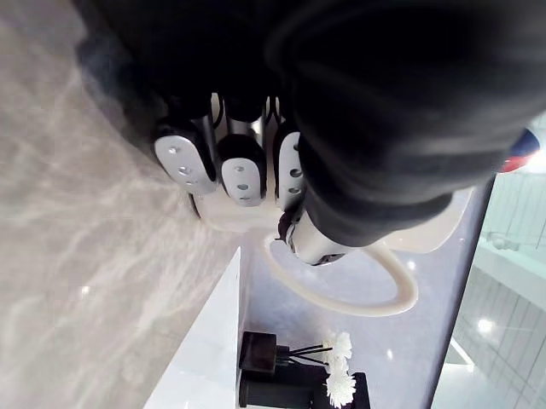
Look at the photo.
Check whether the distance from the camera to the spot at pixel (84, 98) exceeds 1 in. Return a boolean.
true
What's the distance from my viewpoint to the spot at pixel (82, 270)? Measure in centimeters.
Close to 7.5 cm.
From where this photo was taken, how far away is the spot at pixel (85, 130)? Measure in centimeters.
Depth: 7.2 cm.
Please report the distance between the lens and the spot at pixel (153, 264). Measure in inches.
4.3 in.
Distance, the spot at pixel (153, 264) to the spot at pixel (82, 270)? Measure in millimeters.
It's about 35 mm.
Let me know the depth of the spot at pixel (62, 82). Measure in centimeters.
6.3 cm, roughly.
